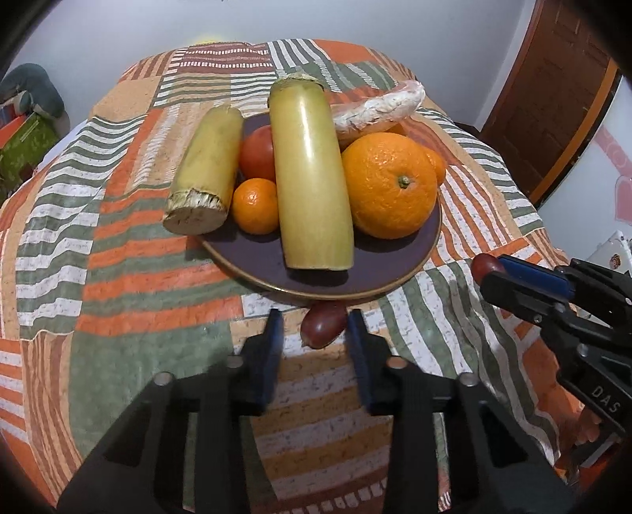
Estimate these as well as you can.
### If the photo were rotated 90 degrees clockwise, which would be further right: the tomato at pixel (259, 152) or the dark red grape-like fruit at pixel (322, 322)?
The tomato.

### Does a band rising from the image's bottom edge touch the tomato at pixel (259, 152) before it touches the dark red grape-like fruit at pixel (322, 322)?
No.

